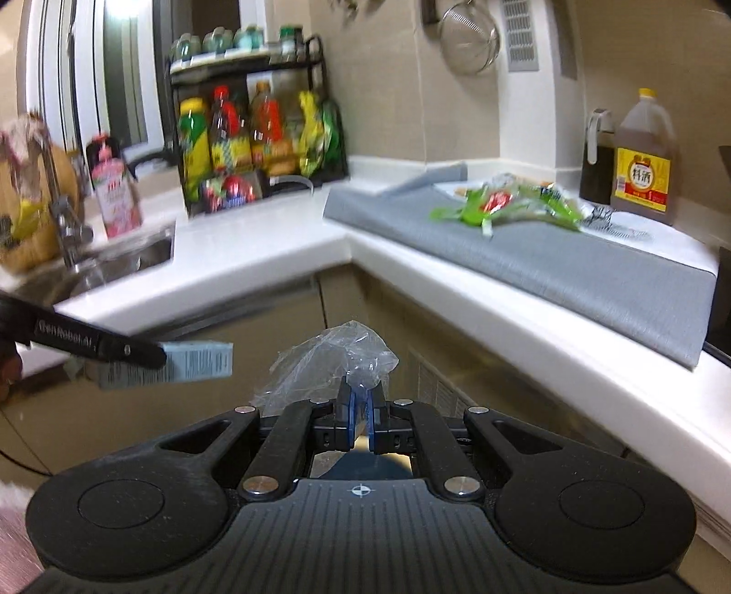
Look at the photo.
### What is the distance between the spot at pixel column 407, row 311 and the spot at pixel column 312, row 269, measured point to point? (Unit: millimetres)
~136 millimetres

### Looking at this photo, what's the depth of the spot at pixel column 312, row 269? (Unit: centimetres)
~44.5 centimetres

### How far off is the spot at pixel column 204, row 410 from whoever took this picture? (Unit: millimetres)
~455 millimetres

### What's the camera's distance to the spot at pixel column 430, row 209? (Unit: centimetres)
~49.9 centimetres

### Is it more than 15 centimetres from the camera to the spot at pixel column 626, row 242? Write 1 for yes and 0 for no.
1

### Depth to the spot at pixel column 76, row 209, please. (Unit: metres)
~0.632 metres

